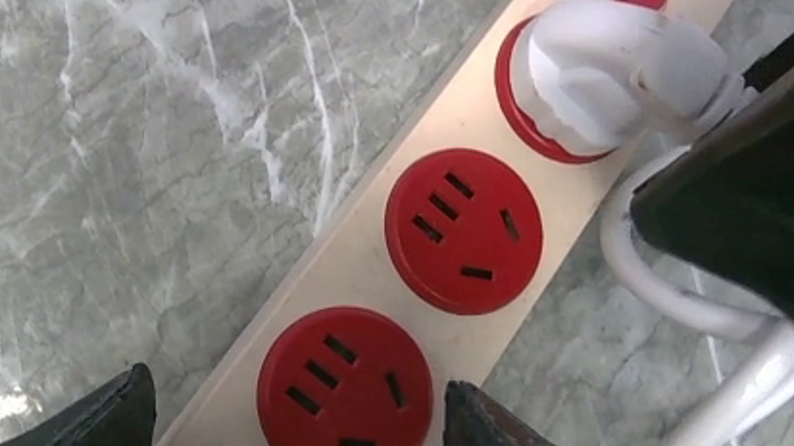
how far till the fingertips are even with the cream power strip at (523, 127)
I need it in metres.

~0.058 m

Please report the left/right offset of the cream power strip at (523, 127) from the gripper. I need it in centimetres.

right: 4.9 cm

